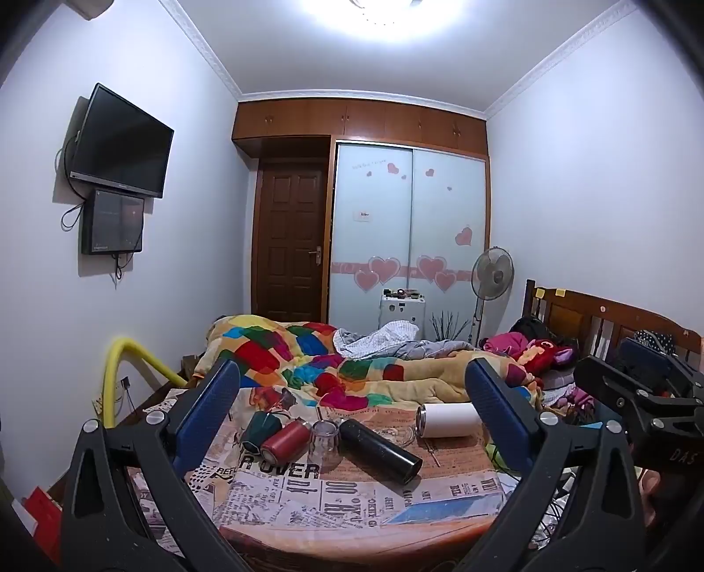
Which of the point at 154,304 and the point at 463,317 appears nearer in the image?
the point at 154,304

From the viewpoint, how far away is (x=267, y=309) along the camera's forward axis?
3.106 m

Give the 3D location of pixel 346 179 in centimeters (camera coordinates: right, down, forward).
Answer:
(-6.0, -96.2, 236.9)

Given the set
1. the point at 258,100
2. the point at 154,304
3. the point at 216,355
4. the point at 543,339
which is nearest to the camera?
the point at 216,355

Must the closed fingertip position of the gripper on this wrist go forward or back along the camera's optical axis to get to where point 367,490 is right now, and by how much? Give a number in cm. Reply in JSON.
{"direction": "forward", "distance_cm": 27.2}

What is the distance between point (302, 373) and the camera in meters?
1.050

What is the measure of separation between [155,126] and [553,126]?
2.528 m

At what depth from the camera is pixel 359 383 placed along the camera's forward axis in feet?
3.240

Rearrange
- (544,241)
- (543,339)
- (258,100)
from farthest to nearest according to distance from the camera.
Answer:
(258,100) → (544,241) → (543,339)

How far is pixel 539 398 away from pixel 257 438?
3.587 ft

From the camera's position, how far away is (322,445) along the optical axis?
0.462m

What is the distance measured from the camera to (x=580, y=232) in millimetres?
1166

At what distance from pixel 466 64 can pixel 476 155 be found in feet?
3.361

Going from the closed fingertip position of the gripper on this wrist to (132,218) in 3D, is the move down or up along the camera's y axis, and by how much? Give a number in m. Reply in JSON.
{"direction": "up", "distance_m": 0.369}

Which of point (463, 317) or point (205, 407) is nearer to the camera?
point (205, 407)

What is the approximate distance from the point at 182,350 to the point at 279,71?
245.4cm

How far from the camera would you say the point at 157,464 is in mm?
44

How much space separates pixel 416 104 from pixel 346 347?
2.388m

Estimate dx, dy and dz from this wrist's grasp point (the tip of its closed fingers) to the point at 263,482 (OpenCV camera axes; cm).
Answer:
(-17.4, 35.1, 26.8)

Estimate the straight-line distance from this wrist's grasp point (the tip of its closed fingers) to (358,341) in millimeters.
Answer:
1238

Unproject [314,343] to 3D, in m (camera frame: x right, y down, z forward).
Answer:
(-0.186, 0.292, 1.284)

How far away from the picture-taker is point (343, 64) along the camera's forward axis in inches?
67.31

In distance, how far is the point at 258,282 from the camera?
3074mm

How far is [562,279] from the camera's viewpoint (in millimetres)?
1345

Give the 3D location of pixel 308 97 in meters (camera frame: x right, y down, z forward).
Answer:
(-0.446, -1.850, 2.207)

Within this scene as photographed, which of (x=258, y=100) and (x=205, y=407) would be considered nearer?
(x=205, y=407)

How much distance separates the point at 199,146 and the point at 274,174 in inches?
51.49
